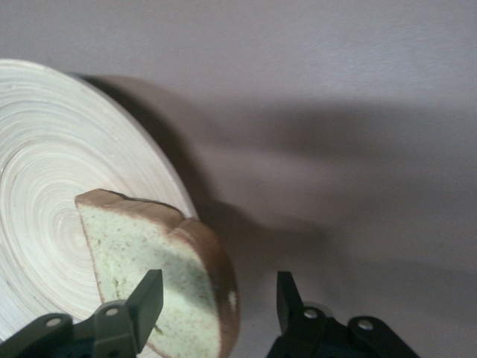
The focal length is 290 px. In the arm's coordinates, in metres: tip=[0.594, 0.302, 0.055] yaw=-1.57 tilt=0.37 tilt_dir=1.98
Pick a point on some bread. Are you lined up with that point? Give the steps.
Bread: at (145, 250)
Spot straight below the gripper: (221, 285)
Offset right in the image ≈ -0.052 m
Offset up in the image ≈ 0.012 m
Image right, in the arm's axes = (cos(yaw), sin(yaw)) = (cos(-1.57), sin(-1.57)) = (0.001, -1.000)
Image up, in the arm's axes = (-sin(yaw), cos(yaw)) = (1.000, 0.001)
Move = offset right × image right + offset up × image up = -0.052 × (0.001, -1.000) + 0.012 × (1.000, 0.001) = (0.012, 0.052) m
Target = tip + move = (0.594, 0.302) + (0.012, 0.052) = (0.606, 0.354) m
Length of the move = √(0.012² + 0.052²) = 0.053 m
Lined up (within 0.02 m)? 0.053 ≥ 0.02, so no
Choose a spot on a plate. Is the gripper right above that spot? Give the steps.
Plate: at (45, 186)
Spot straight below the gripper: (221, 285)
Offset right in the image ≈ -0.179 m
Offset up in the image ≈ 0.032 m
Image right, in the arm's axes = (cos(yaw), sin(yaw)) = (cos(-1.57), sin(-1.57)) = (0.001, -1.000)
Image up, in the arm's axes = (-sin(yaw), cos(yaw)) = (1.000, 0.001)
Move = offset right × image right + offset up × image up = -0.179 × (0.001, -1.000) + 0.032 × (1.000, 0.001) = (0.032, 0.179) m
Target = tip + move = (0.594, 0.302) + (0.032, 0.179) = (0.626, 0.481) m
Length of the move = √(0.032² + 0.179²) = 0.182 m
Lined up (within 0.02 m)? 0.182 ≥ 0.02, so no
